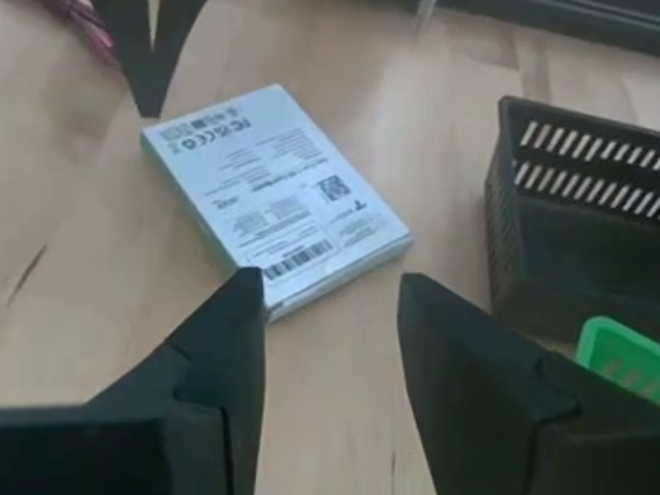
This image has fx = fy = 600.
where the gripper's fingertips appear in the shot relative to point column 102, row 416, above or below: Above
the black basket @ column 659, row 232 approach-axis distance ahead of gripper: 21 centimetres
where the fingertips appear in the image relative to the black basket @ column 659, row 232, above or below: Below
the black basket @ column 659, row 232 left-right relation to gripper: Right
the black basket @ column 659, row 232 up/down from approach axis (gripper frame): Down 7 centimetres
